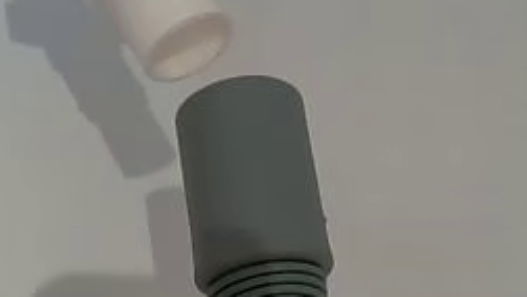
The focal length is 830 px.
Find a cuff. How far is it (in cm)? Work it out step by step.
Pixel: (251, 166)
Edges: (185, 191), (315, 170)
Size in pixels = √((315 - 185)² + (191 - 170)²) = 132 px
Real size ≈ 2.7 cm
Depth = focal length · real size / size in pixels = 830 · 2.7 / 132 = 17.0 cm
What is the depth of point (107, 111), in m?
0.317
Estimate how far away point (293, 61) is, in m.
0.359
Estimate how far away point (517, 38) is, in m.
0.413
